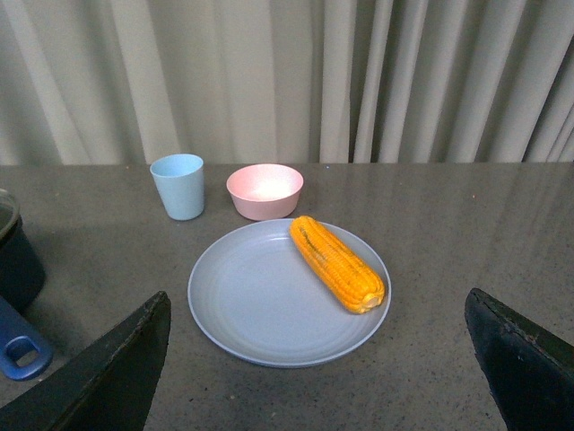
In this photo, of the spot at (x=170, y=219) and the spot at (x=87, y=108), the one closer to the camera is the spot at (x=170, y=219).
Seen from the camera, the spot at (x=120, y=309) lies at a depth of 16 in.
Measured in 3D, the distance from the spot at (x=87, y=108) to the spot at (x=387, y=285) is 24 in.
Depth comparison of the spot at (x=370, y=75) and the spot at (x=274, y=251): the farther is the spot at (x=370, y=75).
